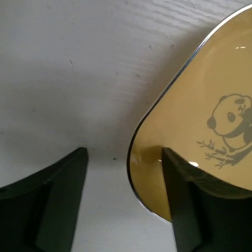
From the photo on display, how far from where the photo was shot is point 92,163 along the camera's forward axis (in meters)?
0.154

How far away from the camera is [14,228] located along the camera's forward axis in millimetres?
59

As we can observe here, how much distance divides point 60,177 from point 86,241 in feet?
0.372

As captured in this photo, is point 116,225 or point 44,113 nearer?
point 44,113

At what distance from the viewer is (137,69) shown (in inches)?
5.29

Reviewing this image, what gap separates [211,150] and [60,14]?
138 millimetres

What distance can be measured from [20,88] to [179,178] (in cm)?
11.3

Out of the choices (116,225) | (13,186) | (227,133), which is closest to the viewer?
(13,186)

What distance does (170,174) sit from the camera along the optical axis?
0.371 ft

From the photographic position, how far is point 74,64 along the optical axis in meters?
0.132

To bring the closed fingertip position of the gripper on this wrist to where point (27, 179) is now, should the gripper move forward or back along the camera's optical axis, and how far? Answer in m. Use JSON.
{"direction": "back", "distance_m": 0.060}

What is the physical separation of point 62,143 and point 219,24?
0.429ft

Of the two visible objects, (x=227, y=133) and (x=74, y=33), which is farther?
(x=227, y=133)

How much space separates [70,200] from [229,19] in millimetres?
143

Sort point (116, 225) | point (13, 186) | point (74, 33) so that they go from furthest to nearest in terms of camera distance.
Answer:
point (116, 225), point (74, 33), point (13, 186)

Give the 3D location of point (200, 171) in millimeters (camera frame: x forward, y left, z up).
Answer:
(96, -35, -21)

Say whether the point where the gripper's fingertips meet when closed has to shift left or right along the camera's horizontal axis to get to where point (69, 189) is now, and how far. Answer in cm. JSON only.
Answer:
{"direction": "left", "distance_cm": 2.7}

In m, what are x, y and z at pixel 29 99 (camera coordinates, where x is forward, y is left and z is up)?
(0.137, 0.064, 0.018)

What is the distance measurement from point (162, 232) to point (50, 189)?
132 mm

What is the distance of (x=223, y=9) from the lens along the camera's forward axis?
12.6 centimetres

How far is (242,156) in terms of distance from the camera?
6.19 inches

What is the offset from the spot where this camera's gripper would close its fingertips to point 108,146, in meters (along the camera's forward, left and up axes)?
(0.001, 0.011, 0.004)

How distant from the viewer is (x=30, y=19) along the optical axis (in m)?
0.123

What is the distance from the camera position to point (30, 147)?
14.7 centimetres

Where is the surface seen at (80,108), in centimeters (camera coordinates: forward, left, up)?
(14.1, 3.1, 1.2)

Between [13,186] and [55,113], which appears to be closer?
[13,186]

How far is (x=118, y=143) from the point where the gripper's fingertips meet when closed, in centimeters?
0.7
